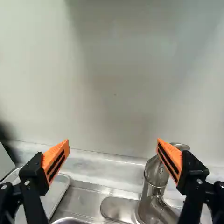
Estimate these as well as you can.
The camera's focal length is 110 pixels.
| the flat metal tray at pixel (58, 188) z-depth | 35.9 centimeters |
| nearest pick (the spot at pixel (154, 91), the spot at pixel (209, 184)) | the spot at pixel (209, 184) |
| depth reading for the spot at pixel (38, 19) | 24.5 centimeters |
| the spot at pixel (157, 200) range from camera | 20.6 centimeters |
